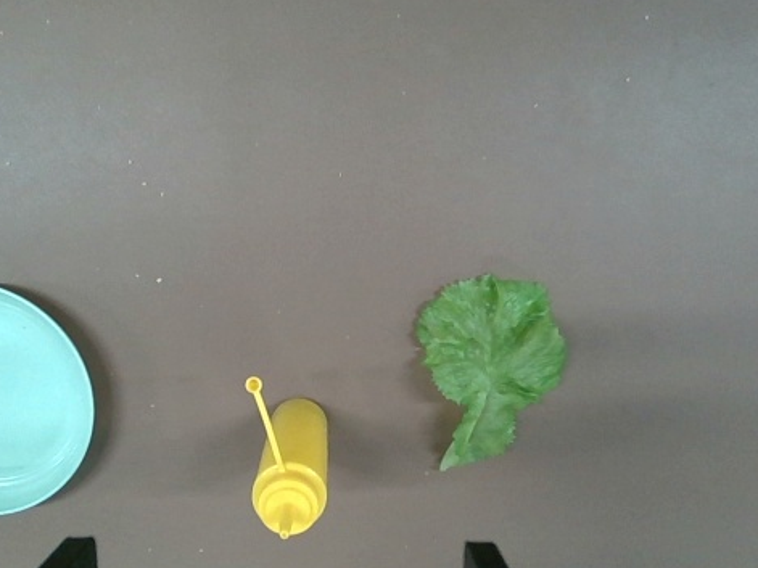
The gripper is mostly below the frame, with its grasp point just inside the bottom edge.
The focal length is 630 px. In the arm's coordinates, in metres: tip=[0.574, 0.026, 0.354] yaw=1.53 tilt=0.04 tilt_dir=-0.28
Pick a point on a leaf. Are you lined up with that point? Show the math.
Leaf: pixel (493, 343)
Going straight down, the gripper lands at: (314, 333)
Offset right in the image ≈ 0.144 m
Offset up in the image ≈ -0.008 m
Image right, in the arm's axes = (cos(yaw), sin(yaw)) = (cos(1.53), sin(1.53)) = (0.041, 0.999)
Image up, in the arm's axes = (-sin(yaw), cos(yaw)) = (-0.999, 0.041)
Move = offset right × image right + offset up × image up = 0.144 × (0.041, 0.999) + (-0.008) × (-0.999, 0.041) = (0.014, 0.144) m
Goal = tip + move = (0.574, 0.026) + (0.014, 0.144) = (0.588, 0.170) m
Distance to move = √(0.014² + 0.144²) = 0.145 m
Lined up (within 0.02 m)? 0.145 ≥ 0.02, so no
